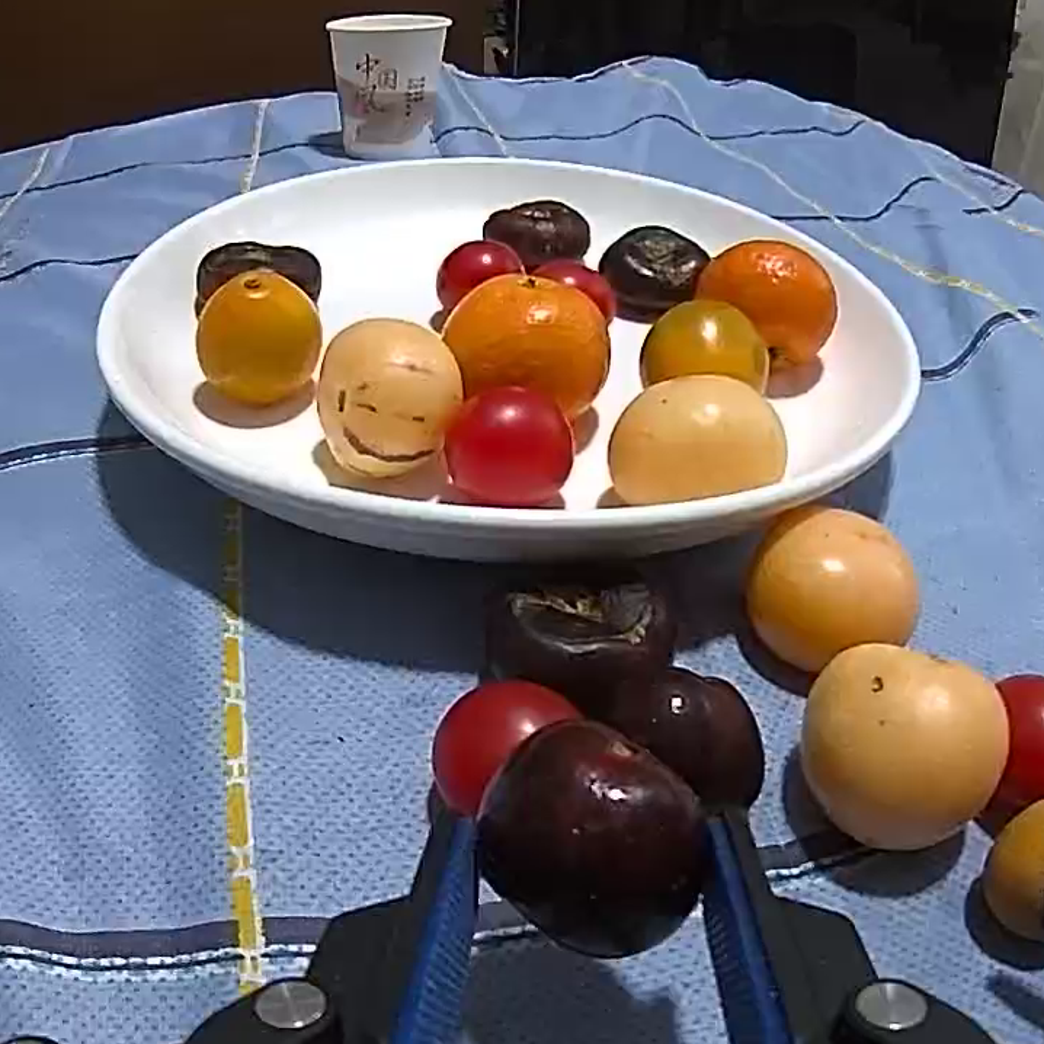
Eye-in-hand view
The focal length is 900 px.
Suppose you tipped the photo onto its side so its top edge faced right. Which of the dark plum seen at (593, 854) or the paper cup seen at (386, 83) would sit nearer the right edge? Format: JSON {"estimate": "the paper cup"}
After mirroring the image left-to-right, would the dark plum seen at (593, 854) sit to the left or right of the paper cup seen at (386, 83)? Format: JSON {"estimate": "left"}
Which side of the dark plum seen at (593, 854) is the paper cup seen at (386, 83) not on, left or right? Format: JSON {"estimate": "right"}
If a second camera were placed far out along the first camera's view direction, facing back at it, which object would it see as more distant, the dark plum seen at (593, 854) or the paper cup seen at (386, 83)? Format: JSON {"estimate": "the dark plum"}
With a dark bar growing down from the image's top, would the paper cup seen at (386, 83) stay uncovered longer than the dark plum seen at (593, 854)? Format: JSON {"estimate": "no"}
